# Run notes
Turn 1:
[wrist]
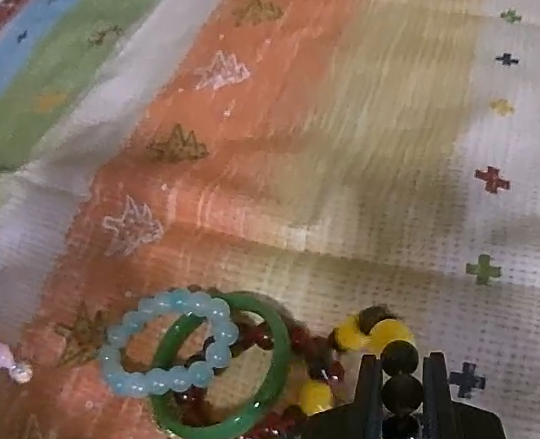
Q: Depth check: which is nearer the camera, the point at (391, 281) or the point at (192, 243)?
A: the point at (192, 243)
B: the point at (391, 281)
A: B
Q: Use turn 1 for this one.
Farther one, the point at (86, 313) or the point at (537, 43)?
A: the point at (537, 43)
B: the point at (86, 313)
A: A
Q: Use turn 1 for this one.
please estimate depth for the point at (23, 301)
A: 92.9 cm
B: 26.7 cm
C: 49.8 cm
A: B
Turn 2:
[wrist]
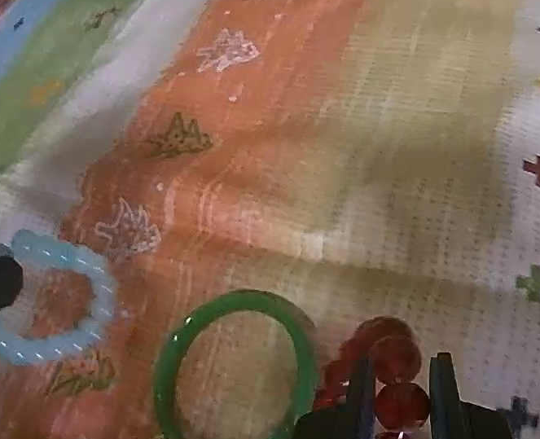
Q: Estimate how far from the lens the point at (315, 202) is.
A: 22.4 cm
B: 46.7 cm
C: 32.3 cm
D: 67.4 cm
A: A
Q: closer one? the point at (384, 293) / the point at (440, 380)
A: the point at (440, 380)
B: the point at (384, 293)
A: A
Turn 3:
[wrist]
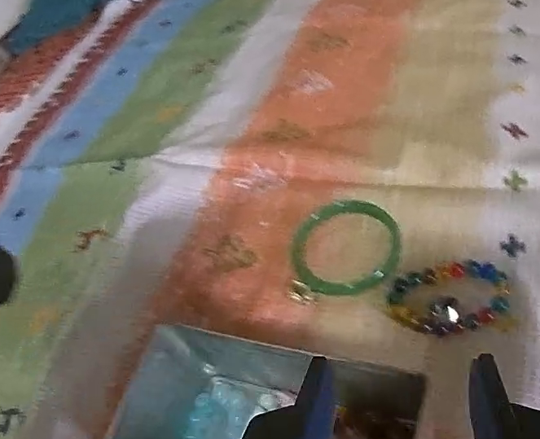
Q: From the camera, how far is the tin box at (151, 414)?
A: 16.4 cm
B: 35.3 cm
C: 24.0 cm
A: C
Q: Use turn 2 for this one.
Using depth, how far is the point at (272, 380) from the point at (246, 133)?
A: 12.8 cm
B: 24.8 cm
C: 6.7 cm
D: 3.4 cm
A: A
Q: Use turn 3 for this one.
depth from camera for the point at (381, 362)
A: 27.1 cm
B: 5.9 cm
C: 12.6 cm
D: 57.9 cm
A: A
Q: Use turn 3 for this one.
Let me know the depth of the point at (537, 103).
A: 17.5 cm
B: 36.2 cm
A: B
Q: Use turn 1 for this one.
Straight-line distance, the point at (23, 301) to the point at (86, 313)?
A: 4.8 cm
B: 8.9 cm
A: A
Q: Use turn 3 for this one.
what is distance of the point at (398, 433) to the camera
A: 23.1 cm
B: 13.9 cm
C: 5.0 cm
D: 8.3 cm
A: A
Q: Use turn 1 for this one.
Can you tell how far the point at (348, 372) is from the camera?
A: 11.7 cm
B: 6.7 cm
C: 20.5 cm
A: C
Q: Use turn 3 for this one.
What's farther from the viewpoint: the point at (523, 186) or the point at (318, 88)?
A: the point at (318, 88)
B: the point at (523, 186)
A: A
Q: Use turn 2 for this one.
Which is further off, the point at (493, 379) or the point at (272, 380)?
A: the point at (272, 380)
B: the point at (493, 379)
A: A
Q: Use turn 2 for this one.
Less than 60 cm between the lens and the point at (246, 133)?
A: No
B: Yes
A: B
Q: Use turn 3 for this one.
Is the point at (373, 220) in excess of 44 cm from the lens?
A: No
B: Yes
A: A
